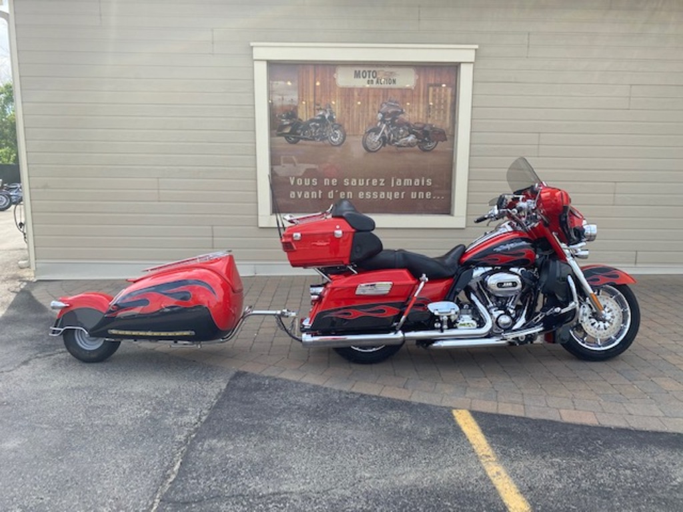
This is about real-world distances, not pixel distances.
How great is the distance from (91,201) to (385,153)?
13.2ft

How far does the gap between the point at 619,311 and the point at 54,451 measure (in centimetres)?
418

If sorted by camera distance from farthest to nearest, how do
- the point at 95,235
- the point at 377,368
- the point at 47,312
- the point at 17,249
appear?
the point at 17,249 → the point at 95,235 → the point at 47,312 → the point at 377,368

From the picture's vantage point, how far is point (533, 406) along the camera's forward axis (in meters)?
3.56

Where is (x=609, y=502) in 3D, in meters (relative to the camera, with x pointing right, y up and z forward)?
(1.32, -1.21, 2.56)

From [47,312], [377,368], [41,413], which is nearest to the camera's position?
[41,413]

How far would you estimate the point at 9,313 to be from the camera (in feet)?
19.1

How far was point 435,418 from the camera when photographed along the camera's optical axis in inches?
134

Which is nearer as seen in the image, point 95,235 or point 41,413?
point 41,413

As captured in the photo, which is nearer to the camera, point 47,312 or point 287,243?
point 287,243

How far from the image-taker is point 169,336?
13.3 ft

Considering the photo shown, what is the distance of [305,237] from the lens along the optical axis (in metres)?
3.84

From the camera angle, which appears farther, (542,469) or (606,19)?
(606,19)

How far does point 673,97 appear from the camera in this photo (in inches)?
274

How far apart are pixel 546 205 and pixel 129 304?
3.24 metres

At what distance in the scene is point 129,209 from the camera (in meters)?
7.10

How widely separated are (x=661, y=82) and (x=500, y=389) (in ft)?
17.9

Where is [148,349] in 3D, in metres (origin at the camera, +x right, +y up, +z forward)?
(-1.75, -0.85, 4.71)

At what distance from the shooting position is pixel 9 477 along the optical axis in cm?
276

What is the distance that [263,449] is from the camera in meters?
3.03

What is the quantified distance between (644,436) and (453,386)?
4.10 feet

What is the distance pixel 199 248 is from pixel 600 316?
16.7 ft

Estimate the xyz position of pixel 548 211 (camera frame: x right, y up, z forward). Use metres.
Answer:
(1.54, 0.33, 3.87)
